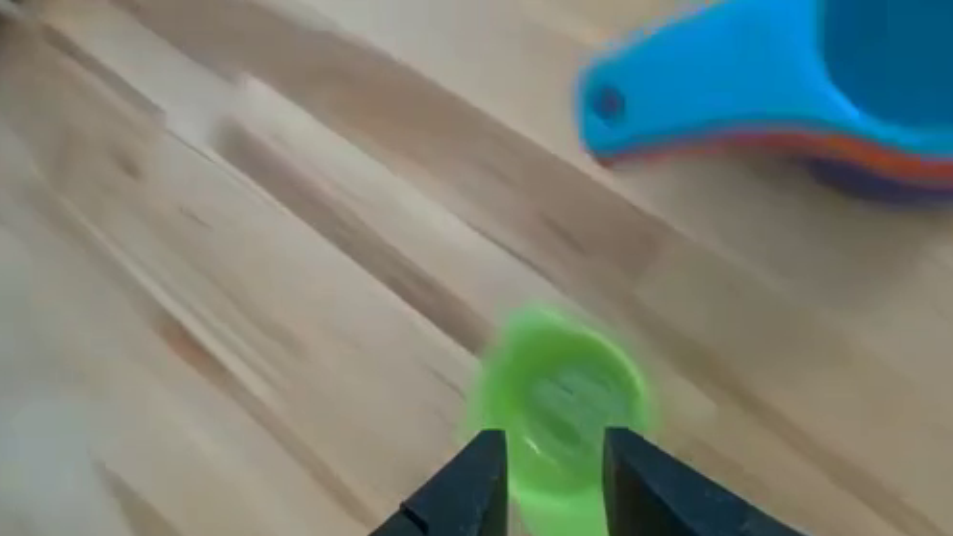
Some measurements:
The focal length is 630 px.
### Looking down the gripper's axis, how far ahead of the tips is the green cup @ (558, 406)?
127 mm

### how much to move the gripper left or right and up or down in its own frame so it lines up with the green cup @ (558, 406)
right by 11 mm, down by 53 mm

